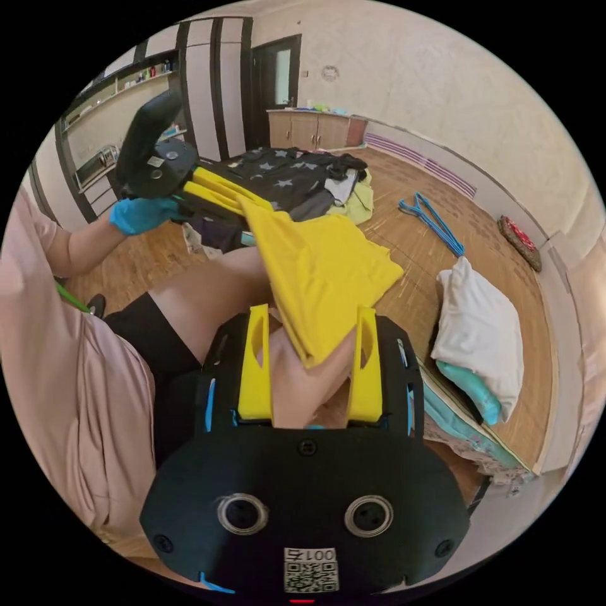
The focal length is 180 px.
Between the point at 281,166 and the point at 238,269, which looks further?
the point at 281,166

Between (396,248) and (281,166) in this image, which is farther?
(281,166)

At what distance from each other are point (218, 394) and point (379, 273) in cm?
40.2

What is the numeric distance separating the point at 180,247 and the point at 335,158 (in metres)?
1.305

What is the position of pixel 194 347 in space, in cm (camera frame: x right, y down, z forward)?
(-19.0, 6.7, 26.6)

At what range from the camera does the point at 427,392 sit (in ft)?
0.984

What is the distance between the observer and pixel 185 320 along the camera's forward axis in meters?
0.256

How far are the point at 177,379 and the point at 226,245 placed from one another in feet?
1.246

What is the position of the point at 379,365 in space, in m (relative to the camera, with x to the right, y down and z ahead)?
(0.034, 0.026, 0.075)

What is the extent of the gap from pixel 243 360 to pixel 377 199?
83.4 centimetres

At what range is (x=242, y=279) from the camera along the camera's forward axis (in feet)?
1.047

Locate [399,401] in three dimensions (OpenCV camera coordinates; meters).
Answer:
(0.038, 0.038, 0.060)

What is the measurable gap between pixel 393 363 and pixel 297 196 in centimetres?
56.9

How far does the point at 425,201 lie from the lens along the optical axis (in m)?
0.691

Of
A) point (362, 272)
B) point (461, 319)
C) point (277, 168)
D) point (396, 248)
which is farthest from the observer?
point (277, 168)

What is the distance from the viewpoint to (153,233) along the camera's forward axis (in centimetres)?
128.6

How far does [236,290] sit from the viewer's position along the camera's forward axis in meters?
0.312

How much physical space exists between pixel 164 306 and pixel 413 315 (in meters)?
0.510

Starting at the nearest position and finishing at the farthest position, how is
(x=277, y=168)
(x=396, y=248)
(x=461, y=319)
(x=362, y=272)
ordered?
(x=461, y=319) < (x=362, y=272) < (x=396, y=248) < (x=277, y=168)

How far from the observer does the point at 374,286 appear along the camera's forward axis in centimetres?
36.4

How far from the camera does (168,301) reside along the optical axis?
25.0 centimetres

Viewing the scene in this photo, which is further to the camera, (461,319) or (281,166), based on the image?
(281,166)

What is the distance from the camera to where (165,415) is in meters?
0.171
